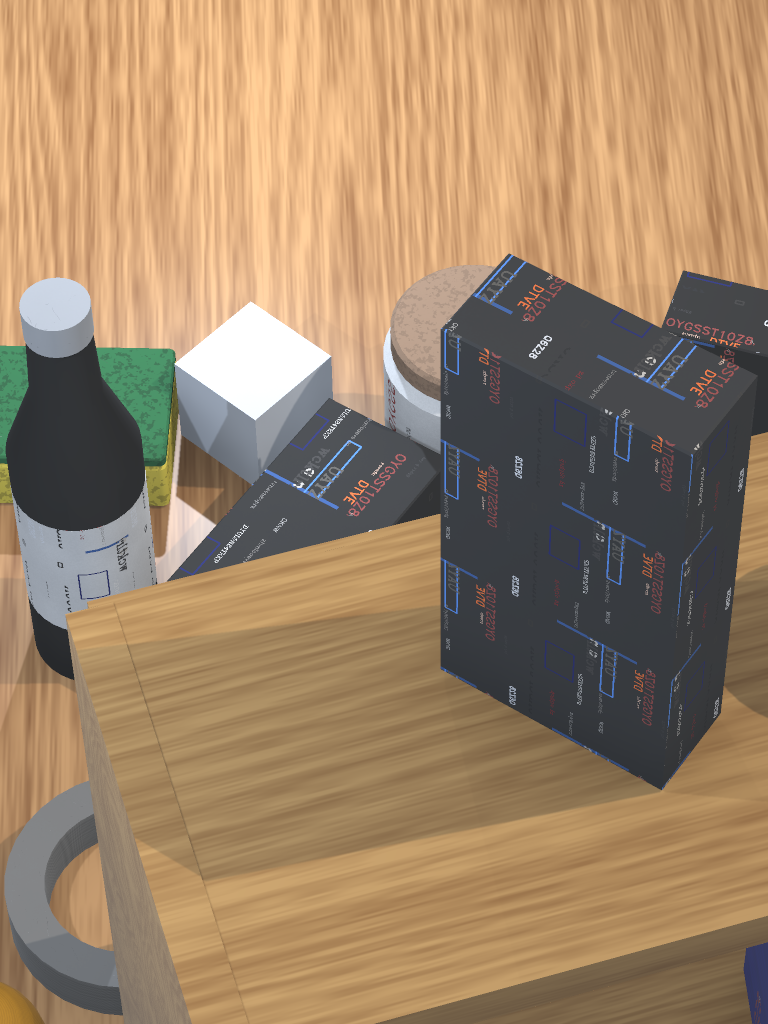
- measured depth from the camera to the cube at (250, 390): 5.4 ft
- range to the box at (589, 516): 3.6 ft
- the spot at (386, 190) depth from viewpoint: 5.9 ft
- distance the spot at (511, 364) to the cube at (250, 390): 1.9 ft
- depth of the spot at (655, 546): 3.6 ft
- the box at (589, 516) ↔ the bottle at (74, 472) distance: 1.4 ft
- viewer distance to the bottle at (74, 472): 4.9 ft
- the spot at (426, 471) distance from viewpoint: 5.2 ft
